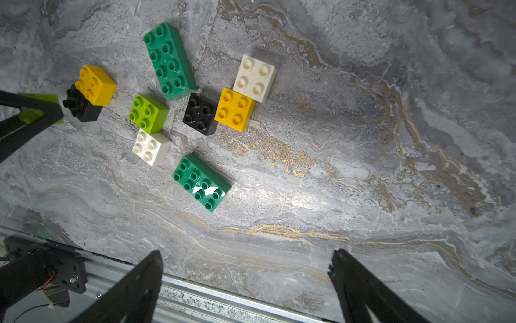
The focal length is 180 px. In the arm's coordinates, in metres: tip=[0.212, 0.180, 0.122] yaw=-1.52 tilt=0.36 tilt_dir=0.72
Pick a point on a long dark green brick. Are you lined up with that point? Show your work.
Long dark green brick: at (169, 60)
Spot straight below the gripper: (274, 186)
Error right in the image ≈ -0.111 m
Error up in the image ≈ 0.126 m
Image right, in the arm's axes = (cos(yaw), sin(yaw)) = (cos(-1.52), sin(-1.52)) = (0.051, -0.999)
Image up, in the arm's axes = (-sin(yaw), cos(yaw)) = (0.999, 0.051)
Move = error right × image right + error up × image up = -0.111 × (0.051, -0.999) + 0.126 × (0.999, 0.051) = (0.120, 0.117) m
Target = tip + move = (0.212, 0.180) + (0.120, 0.117) = (0.332, 0.297) m
Distance to move = √(0.120² + 0.117²) = 0.168 m
Lined up (within 0.02 m)? 0.168 ≥ 0.02, so no
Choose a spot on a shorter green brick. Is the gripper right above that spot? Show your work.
Shorter green brick: at (200, 182)
Spot straight below the gripper: (274, 186)
Error right in the image ≈ -0.083 m
Error up in the image ≈ 0.004 m
Image right, in the arm's axes = (cos(yaw), sin(yaw)) = (cos(-1.52), sin(-1.52)) = (0.051, -0.999)
Image up, in the arm's axes = (-sin(yaw), cos(yaw)) = (0.999, 0.051)
Move = error right × image right + error up × image up = -0.083 × (0.051, -0.999) + 0.004 × (0.999, 0.051) = (0.000, 0.083) m
Target = tip + move = (0.212, 0.180) + (0.000, 0.083) = (0.212, 0.263) m
Distance to move = √(0.000² + 0.083²) = 0.083 m
Lined up (within 0.02 m)? 0.083 ≥ 0.02, so no
